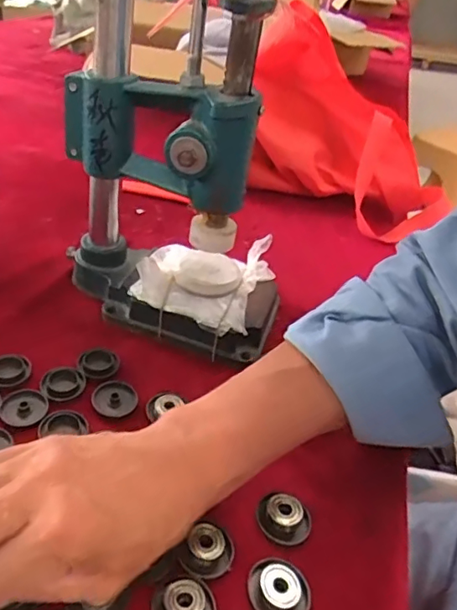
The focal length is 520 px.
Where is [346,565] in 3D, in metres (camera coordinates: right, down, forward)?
(0.067, 0.149, 0.333)

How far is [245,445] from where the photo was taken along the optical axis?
0.309m

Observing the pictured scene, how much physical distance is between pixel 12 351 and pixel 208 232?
18.8 centimetres

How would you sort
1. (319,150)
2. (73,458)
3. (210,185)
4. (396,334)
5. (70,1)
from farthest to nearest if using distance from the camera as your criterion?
(70,1), (319,150), (210,185), (396,334), (73,458)

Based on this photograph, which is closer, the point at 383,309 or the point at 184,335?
the point at 383,309

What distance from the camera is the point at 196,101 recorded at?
0.378m

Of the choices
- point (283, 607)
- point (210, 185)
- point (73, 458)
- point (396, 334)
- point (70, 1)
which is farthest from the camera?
point (70, 1)

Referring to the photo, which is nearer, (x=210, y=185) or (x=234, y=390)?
(x=234, y=390)

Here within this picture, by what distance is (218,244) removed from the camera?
0.445 m

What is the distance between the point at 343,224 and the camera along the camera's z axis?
0.708 meters

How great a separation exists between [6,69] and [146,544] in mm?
1179

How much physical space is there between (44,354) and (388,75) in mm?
1847

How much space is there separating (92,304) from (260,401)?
0.733ft

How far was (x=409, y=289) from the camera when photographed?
375mm

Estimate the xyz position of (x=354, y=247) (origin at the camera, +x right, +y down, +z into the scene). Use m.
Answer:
(0.155, -0.075, 0.670)

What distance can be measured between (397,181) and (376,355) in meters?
0.418

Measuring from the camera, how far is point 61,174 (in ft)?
2.335

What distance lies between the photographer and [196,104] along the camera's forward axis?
0.380m

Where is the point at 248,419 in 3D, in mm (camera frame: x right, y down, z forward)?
(11, 65, 318)

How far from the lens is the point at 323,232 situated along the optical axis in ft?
2.247

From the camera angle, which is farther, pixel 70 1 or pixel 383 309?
pixel 70 1

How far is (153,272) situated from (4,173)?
14.39 inches

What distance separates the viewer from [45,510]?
9.42 inches
